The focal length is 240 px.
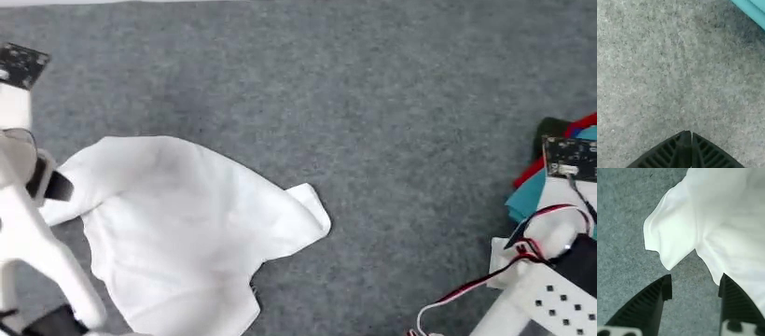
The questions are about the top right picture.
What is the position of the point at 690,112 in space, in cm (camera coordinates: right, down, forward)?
(0.9, 2.8, 23.8)

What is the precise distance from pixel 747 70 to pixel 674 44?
7.4 cm

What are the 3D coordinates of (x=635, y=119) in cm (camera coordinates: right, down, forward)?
(-4.4, 3.4, 23.9)

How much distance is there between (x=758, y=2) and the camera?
159 millimetres

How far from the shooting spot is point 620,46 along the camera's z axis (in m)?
0.230

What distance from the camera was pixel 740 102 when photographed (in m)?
0.236

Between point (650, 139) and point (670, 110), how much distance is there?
1.40 inches

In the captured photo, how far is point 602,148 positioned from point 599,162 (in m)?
0.014

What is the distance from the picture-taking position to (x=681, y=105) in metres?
0.237

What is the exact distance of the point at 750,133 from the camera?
23.9cm

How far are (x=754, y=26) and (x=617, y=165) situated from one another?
0.189 meters

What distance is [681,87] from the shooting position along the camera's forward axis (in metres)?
0.235

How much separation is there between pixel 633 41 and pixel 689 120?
9.0 centimetres

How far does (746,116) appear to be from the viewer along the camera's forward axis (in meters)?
0.237

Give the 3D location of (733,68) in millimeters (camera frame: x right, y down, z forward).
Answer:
(51, -15, 232)

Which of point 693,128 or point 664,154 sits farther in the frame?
point 693,128

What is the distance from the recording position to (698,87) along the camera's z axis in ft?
0.768

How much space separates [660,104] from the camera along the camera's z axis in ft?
0.776

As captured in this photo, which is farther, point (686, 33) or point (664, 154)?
point (686, 33)

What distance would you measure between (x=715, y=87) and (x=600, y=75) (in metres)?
0.107
